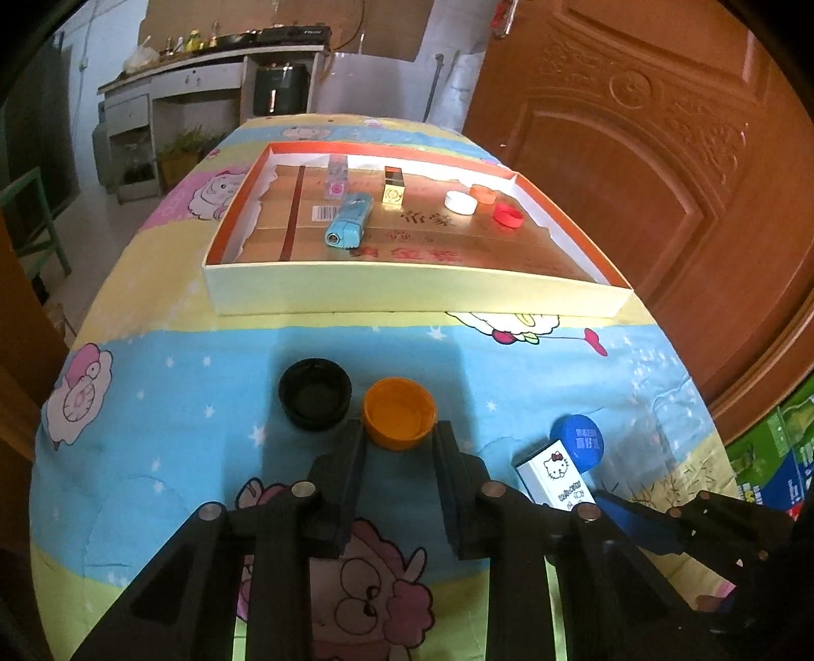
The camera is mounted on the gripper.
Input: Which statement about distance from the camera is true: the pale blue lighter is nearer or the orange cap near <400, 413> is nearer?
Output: The orange cap is nearer.
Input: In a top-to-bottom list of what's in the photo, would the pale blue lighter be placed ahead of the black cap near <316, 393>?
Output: Yes.
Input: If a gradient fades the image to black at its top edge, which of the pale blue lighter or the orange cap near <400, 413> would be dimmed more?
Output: The pale blue lighter.
